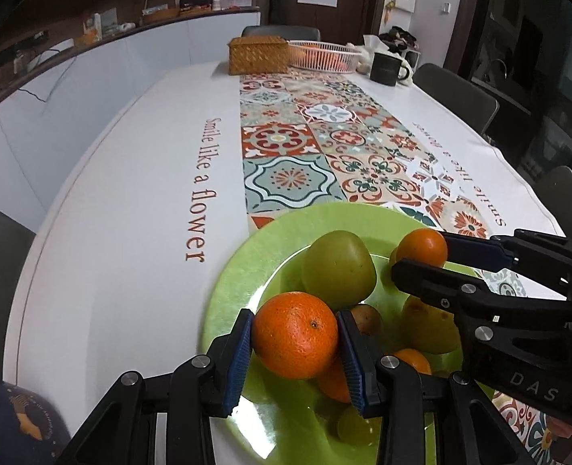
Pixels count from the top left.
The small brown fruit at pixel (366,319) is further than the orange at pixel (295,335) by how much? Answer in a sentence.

Along the viewing axis, the small brown fruit at pixel (366,319) lies beyond the orange at pixel (295,335) by 44 mm.

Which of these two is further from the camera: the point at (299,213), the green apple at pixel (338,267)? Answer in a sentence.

Comparing how far the point at (299,213) and the green apple at pixel (338,267) are from the camera, the farther is the point at (299,213).

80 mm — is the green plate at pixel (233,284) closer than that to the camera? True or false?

false

